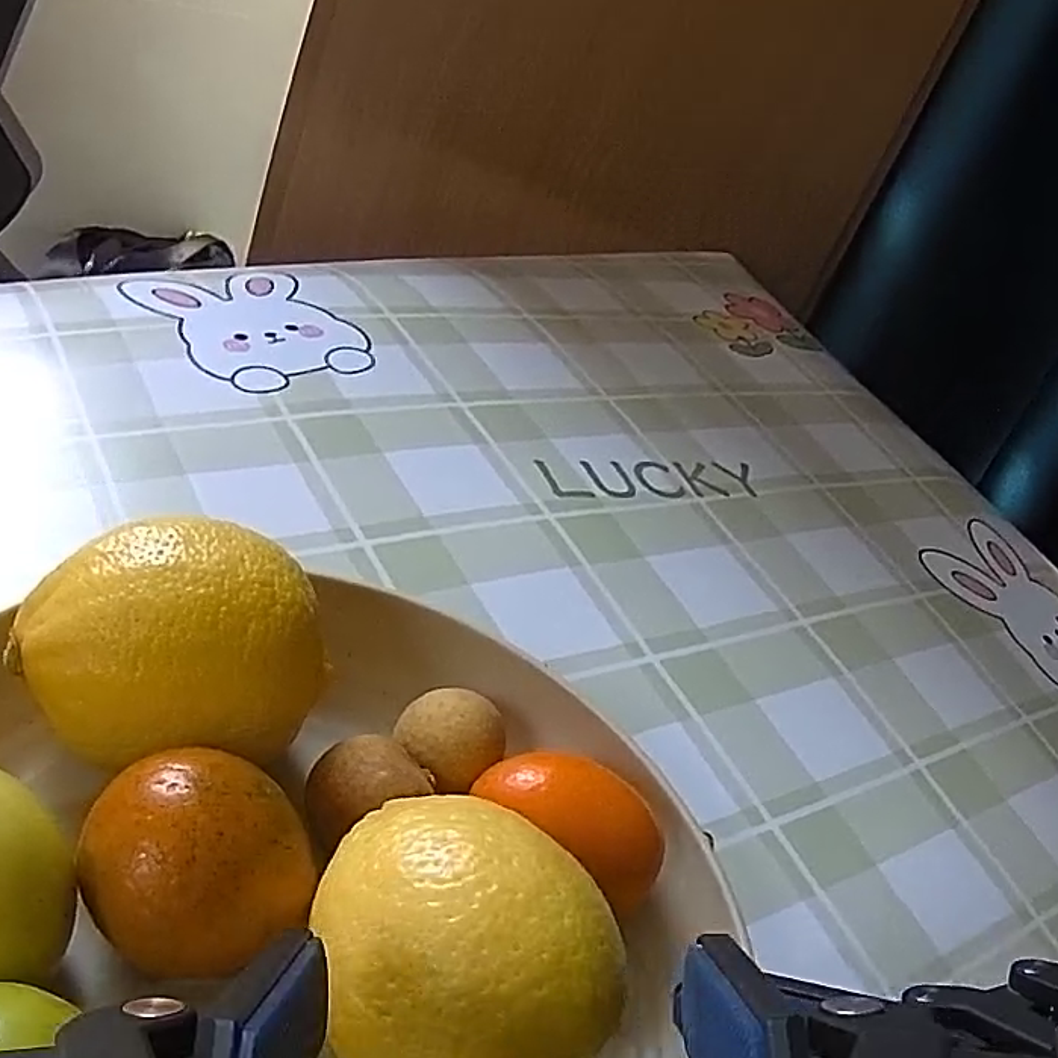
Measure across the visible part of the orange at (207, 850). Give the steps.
True span ~ 4.2 cm
Edge pixels: (97, 927), (287, 796)
Span in pixels = sqrt((287 - 97)**2 + (927 - 796)**2) = 231 px
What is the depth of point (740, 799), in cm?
29.6
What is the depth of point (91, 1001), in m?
0.20
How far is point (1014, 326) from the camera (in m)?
0.52
